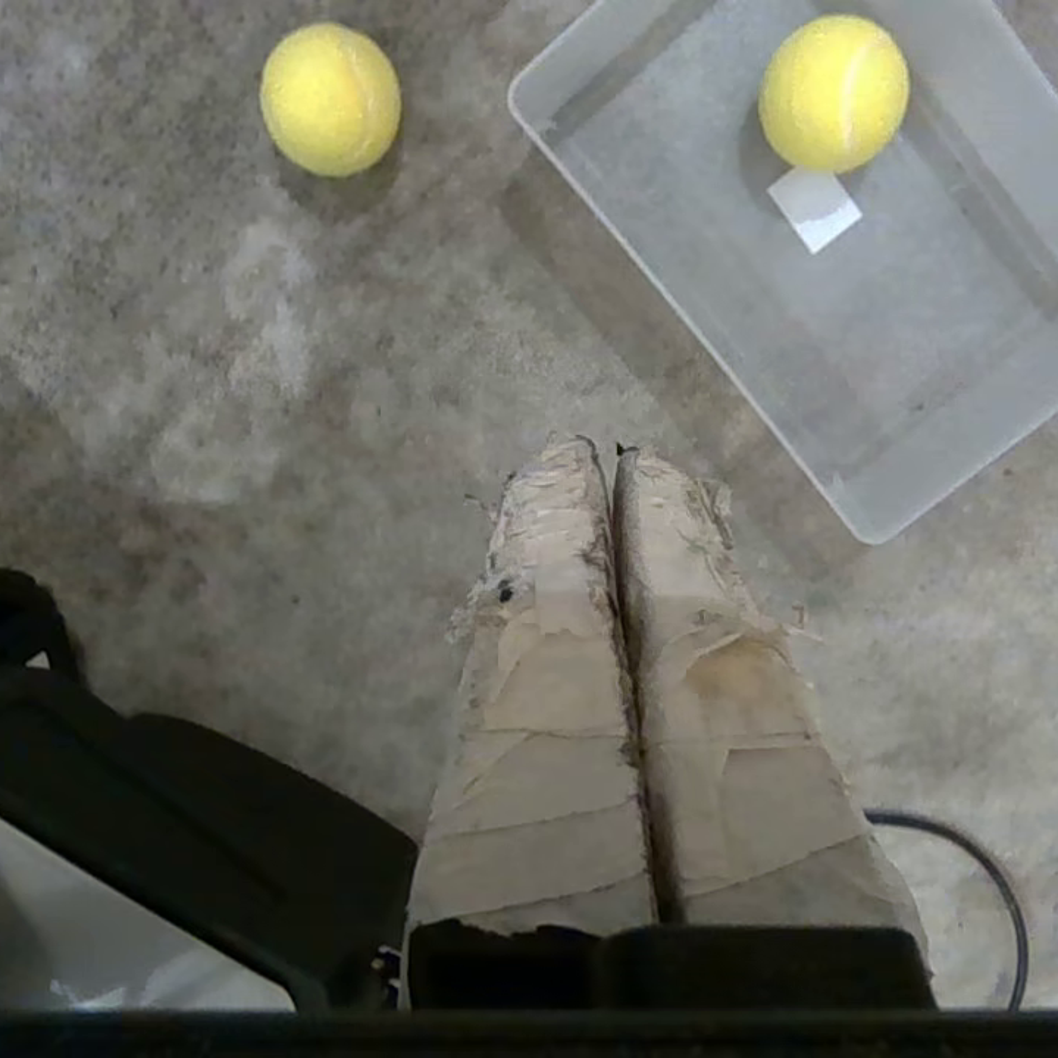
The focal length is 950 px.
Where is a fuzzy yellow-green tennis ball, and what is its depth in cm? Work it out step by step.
Position in the image: (832, 108)
Endpoints: (764, 83), (906, 103)
Apparent span = √((906 − 764)² + (103 − 83)²) = 143 px
Actual span ≈ 6.4 cm
Distance = focal length × actual span ÷ apparent span = 950 × 6.4 ÷ 143 = 42.5 cm
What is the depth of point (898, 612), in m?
0.53
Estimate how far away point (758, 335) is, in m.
0.50
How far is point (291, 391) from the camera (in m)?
0.52
